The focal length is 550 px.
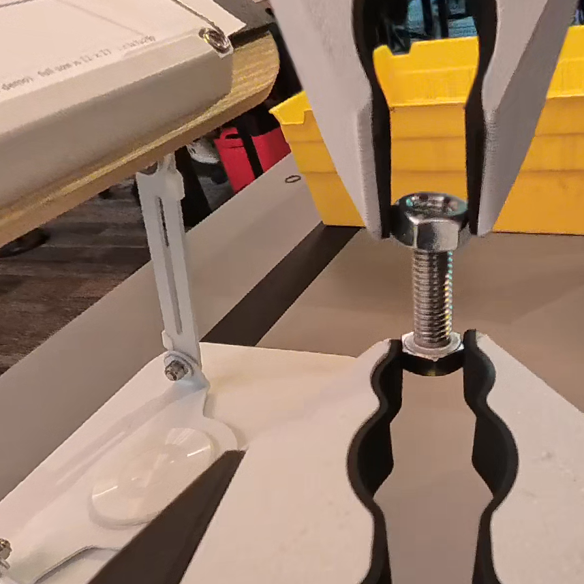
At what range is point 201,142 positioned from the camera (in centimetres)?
324.0

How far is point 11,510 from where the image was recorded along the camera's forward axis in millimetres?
319

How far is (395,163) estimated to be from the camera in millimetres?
449

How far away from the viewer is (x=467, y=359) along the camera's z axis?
0.120 metres

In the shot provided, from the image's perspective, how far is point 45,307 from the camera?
2.406 m

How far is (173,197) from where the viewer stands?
0.928 ft

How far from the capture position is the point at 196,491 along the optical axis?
0.289ft

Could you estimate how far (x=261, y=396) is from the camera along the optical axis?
1.103 ft

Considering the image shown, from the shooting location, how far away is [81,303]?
2357 millimetres
